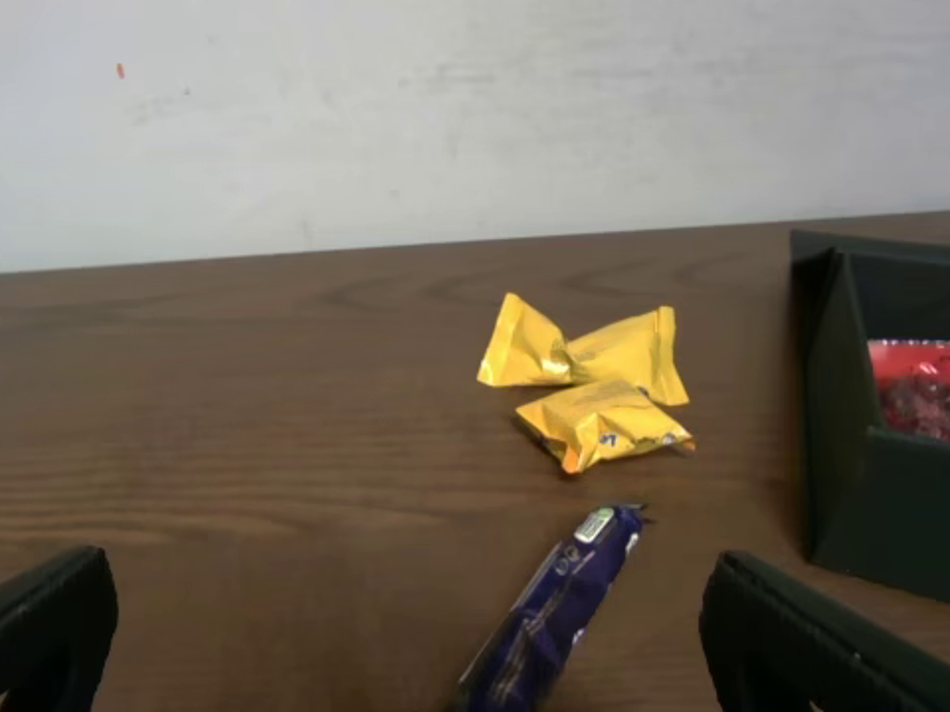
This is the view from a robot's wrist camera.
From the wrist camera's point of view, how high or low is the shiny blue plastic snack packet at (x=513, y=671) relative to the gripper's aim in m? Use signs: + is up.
-0.117
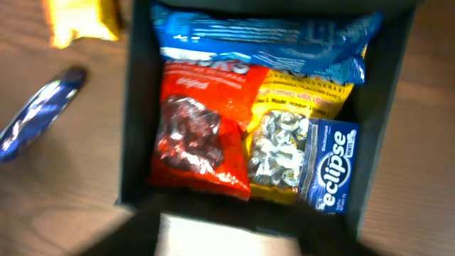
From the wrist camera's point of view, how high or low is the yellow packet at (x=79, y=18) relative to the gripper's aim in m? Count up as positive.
0.075
